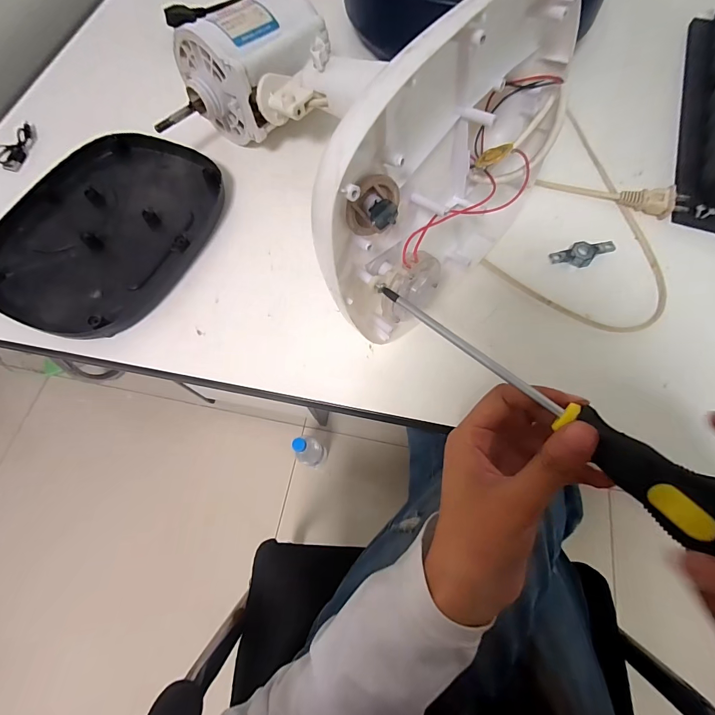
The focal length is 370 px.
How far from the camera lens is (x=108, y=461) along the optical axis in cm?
111.5

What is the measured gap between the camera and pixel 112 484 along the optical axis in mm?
1144

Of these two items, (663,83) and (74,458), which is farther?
(74,458)

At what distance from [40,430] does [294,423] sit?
72.2 cm

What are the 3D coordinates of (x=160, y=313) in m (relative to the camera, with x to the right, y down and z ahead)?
(-0.175, -0.040, 0.328)

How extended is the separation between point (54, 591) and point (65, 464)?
0.348 metres

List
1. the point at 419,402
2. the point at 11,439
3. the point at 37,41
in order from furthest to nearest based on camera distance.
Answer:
the point at 11,439 → the point at 37,41 → the point at 419,402

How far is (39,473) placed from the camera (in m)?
1.043

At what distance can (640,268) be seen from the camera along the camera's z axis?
0.331 meters

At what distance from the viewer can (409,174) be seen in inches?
9.00

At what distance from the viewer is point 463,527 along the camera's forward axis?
193mm

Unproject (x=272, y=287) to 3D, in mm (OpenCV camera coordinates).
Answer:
(-77, -64, 335)

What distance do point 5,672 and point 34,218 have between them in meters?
1.265

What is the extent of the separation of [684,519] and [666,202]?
1.017 ft

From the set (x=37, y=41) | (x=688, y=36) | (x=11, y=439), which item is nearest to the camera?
(x=688, y=36)

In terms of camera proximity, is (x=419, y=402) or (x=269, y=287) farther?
(x=269, y=287)

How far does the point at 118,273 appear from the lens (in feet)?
1.108

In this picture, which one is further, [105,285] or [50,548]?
[50,548]

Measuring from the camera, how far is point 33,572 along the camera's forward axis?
104.4cm

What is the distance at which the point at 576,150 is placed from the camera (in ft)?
1.257

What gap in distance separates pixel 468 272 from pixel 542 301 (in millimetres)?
66

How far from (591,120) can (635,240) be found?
181 mm

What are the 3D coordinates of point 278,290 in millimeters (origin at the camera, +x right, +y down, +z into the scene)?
(-72, -62, 333)
